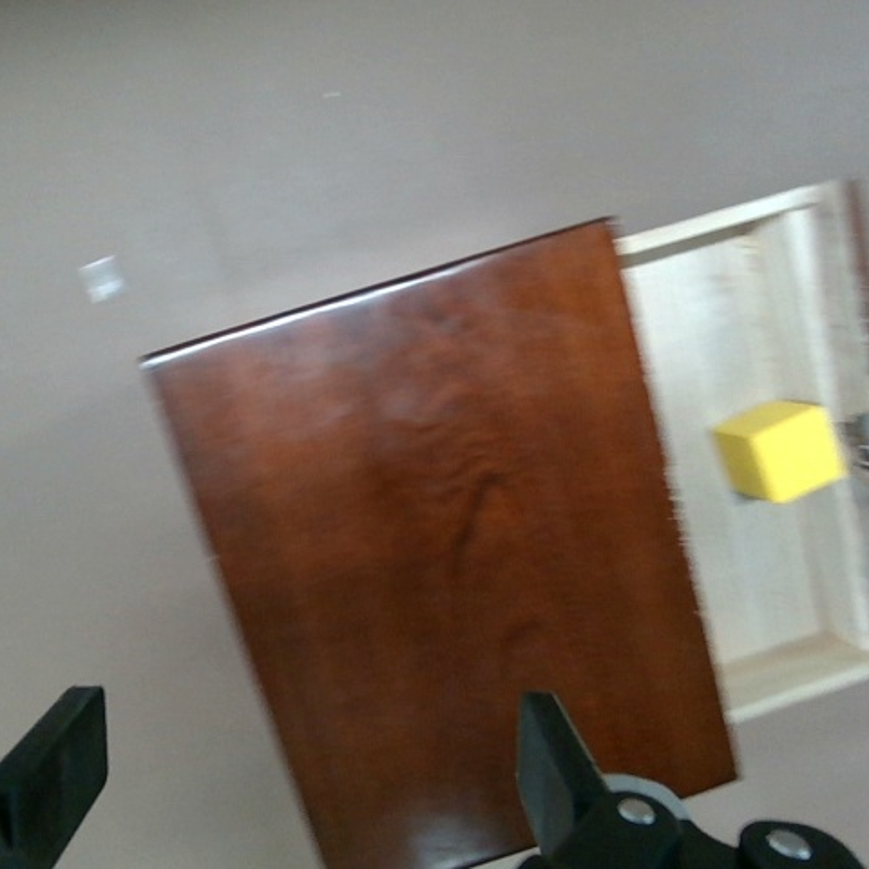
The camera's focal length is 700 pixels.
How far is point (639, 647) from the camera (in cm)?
40.0
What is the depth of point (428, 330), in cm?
36.5
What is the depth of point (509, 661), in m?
0.40
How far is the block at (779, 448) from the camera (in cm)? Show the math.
Real size ≈ 6.8 cm
Edge pixels: (761, 404), (800, 497)
Size in pixels = √((800 − 761)² + (497 − 404)²) = 101 px
Depth = focal length × real size ÷ size in pixels = 700 × 6.8 ÷ 101 = 47.1 cm
